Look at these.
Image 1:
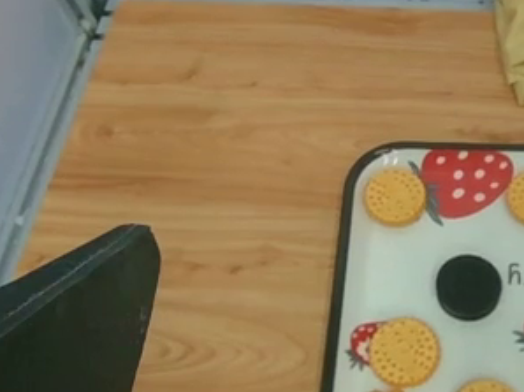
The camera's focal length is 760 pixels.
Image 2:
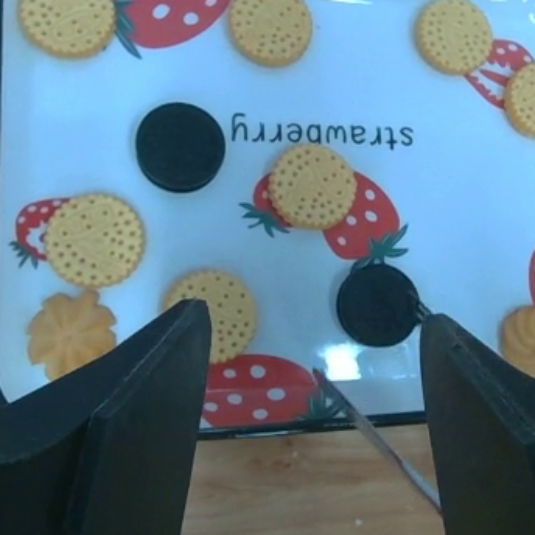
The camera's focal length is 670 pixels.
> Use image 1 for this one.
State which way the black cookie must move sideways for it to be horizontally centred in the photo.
left
